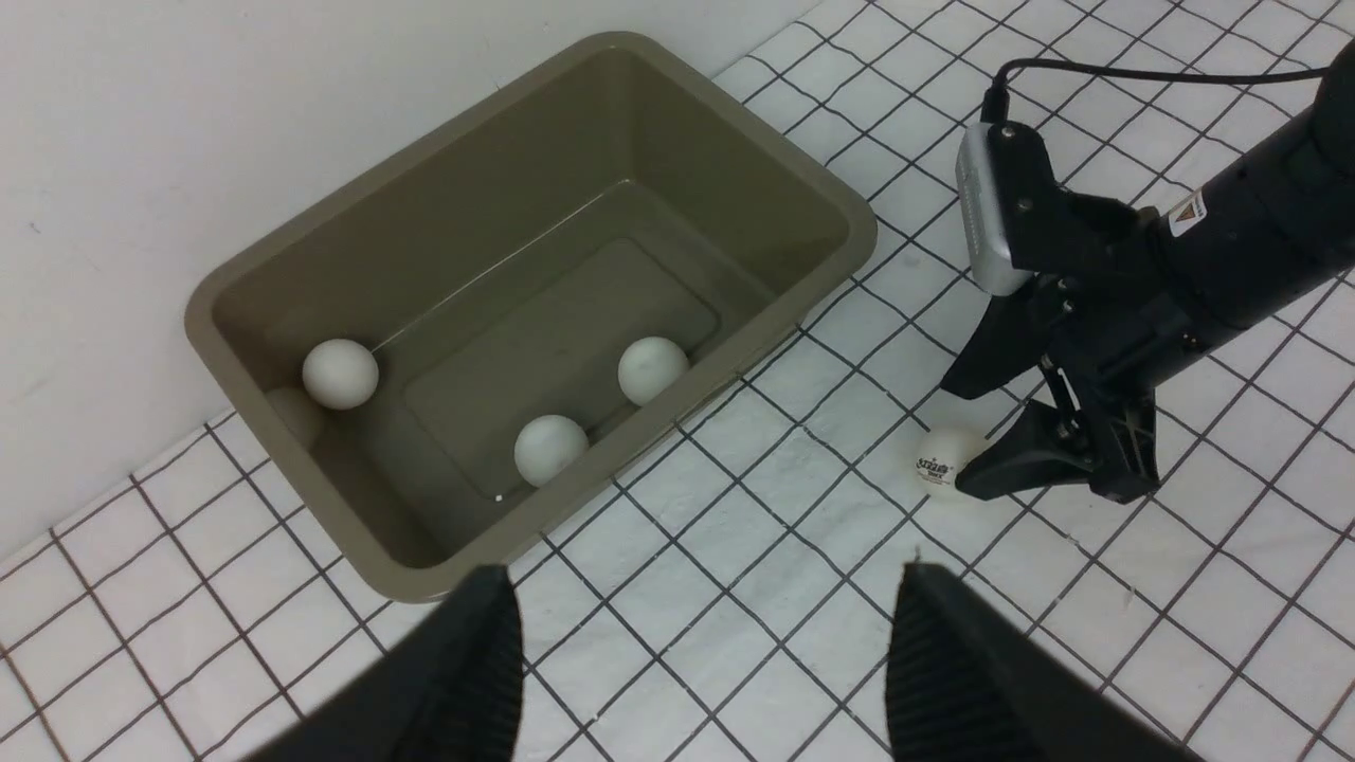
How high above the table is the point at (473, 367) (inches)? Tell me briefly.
It's 0.0 inches up.
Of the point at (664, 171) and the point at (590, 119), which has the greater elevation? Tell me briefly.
It's the point at (590, 119).
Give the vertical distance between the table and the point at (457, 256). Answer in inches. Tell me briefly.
It's 1.0 inches up.
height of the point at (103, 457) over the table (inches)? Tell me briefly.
Its height is 0.9 inches.
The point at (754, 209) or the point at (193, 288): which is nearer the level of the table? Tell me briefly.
It's the point at (754, 209).
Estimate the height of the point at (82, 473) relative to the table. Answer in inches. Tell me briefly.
Its height is 0.8 inches.
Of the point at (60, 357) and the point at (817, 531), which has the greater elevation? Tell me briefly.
The point at (60, 357) is higher.
